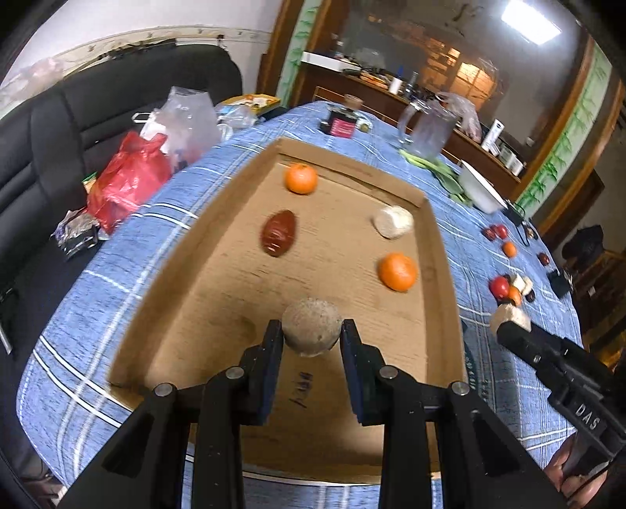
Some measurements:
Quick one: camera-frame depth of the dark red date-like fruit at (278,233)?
0.178 m
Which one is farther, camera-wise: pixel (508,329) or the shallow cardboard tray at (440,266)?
The shallow cardboard tray at (440,266)
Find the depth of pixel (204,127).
0.553 m
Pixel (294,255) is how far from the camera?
0.198 m
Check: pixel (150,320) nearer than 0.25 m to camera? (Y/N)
Y
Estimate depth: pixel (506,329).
0.119 m
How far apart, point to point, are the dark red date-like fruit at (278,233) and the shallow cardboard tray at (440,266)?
0.155 m
